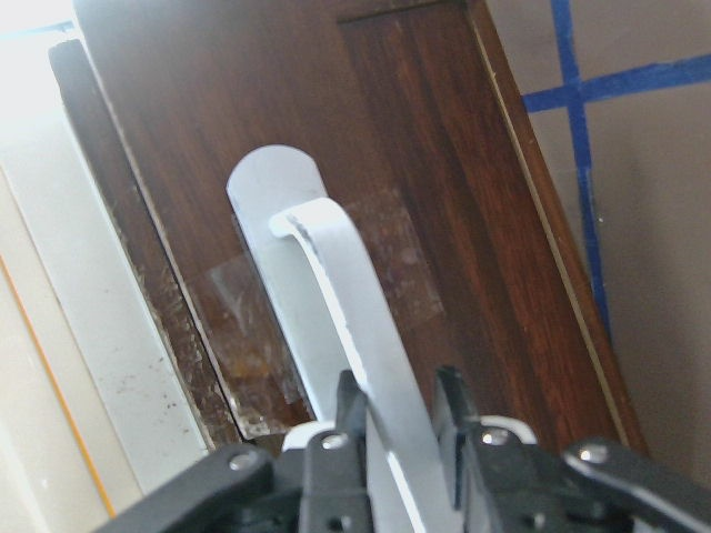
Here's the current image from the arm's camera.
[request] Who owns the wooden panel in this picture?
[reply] The photo can't tell me that.
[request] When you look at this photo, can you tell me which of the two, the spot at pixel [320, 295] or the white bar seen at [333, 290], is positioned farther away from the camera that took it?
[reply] the spot at pixel [320, 295]
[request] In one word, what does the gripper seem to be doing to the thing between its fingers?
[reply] Grasping
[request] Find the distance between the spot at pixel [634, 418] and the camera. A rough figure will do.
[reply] 28 centimeters
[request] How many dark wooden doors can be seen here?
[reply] There is one dark wooden door.
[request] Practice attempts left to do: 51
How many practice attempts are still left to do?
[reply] There are 51 practice attempts left to do.
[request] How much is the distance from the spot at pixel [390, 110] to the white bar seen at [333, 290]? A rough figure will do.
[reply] 14 centimeters
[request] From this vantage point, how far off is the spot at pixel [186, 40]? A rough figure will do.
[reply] 20 centimeters
